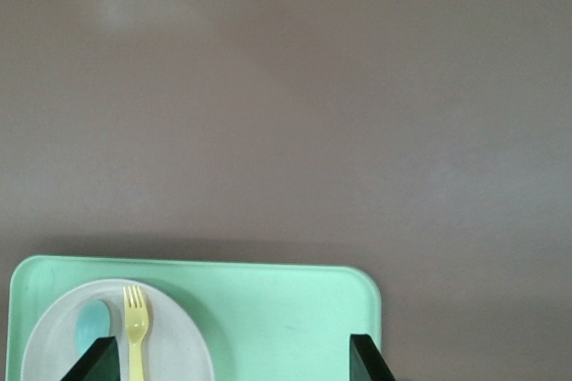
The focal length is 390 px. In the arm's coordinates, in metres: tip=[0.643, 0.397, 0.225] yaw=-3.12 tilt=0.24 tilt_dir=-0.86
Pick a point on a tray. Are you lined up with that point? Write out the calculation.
Tray: pixel (276, 324)
Going straight down, the gripper lands at: (283, 276)
Gap right in the picture ≈ -0.007 m
Gap up in the picture ≈ -0.046 m
Picture right, in the arm's axes = (cos(yaw), sin(yaw)) = (cos(-3.12), sin(-3.12)) = (-1.000, -0.022)
Picture up, in the arm's axes = (-sin(yaw), cos(yaw)) = (0.022, -1.000)
Move = gap right × picture right + gap up × picture up = -0.007 × (-1.000, -0.022) + (-0.046) × (0.022, -1.000) = (0.006, 0.046) m
Goal = tip + move = (0.643, 0.397) + (0.006, 0.046) = (0.649, 0.443) m
Length of the move = √(0.006² + 0.046²) = 0.046 m
Lined up (within 0.02 m)? 0.046 ≥ 0.02, so no
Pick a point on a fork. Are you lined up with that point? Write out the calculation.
Fork: pixel (137, 310)
Going straight down, the gripper lands at: (283, 276)
Gap right in the picture ≈ -0.142 m
Gap up in the picture ≈ -0.031 m
Picture right, in the arm's axes = (cos(yaw), sin(yaw)) = (cos(-3.12), sin(-3.12)) = (-1.000, -0.022)
Picture up, in the arm's axes = (-sin(yaw), cos(yaw)) = (0.022, -1.000)
Move = gap right × picture right + gap up × picture up = -0.142 × (-1.000, -0.022) + (-0.031) × (0.022, -1.000) = (0.141, 0.034) m
Goal = tip + move = (0.643, 0.397) + (0.141, 0.034) = (0.784, 0.431) m
Length of the move = √(0.141² + 0.034²) = 0.145 m
Lined up (within 0.02 m)? 0.145 ≥ 0.02, so no
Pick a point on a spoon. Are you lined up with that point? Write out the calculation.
Spoon: pixel (93, 320)
Going straight down, the gripper lands at: (283, 276)
Gap right in the picture ≈ -0.183 m
Gap up in the picture ≈ -0.039 m
Picture right, in the arm's axes = (cos(yaw), sin(yaw)) = (cos(-3.12), sin(-3.12)) = (-1.000, -0.022)
Picture up, in the arm's axes = (-sin(yaw), cos(yaw)) = (0.022, -1.000)
Move = gap right × picture right + gap up × picture up = -0.183 × (-1.000, -0.022) + (-0.039) × (0.022, -1.000) = (0.182, 0.043) m
Goal = tip + move = (0.643, 0.397) + (0.182, 0.043) = (0.825, 0.440) m
Length of the move = √(0.182² + 0.043²) = 0.187 m
Lined up (within 0.02 m)? 0.187 ≥ 0.02, so no
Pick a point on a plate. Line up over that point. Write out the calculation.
Plate: pixel (175, 351)
Going straight down, the gripper lands at: (283, 276)
Gap right in the picture ≈ -0.108 m
Gap up in the picture ≈ -0.072 m
Picture right, in the arm's axes = (cos(yaw), sin(yaw)) = (cos(-3.12), sin(-3.12)) = (-1.000, -0.022)
Picture up, in the arm's axes = (-sin(yaw), cos(yaw)) = (0.022, -1.000)
Move = gap right × picture right + gap up × picture up = -0.108 × (-1.000, -0.022) + (-0.072) × (0.022, -1.000) = (0.106, 0.074) m
Goal = tip + move = (0.643, 0.397) + (0.106, 0.074) = (0.749, 0.471) m
Length of the move = √(0.106² + 0.074²) = 0.129 m
Already lined up (within 0.02 m)? 0.129 ≥ 0.02, so no
